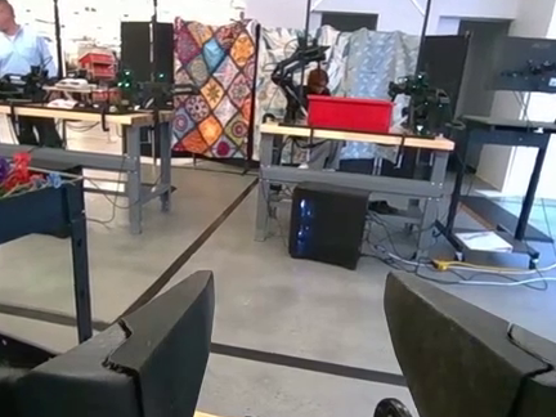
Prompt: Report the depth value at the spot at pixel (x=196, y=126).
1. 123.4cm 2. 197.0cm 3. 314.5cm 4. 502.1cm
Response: 4

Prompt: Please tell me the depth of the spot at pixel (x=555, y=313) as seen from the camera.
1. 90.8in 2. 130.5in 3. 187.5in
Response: 1

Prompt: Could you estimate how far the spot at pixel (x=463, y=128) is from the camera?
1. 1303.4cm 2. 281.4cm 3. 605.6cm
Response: 2

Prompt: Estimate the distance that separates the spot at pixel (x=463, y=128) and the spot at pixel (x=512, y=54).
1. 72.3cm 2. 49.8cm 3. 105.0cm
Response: 2

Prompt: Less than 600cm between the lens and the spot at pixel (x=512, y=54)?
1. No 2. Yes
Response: 2

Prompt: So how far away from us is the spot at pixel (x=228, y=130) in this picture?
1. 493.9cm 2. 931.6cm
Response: 1

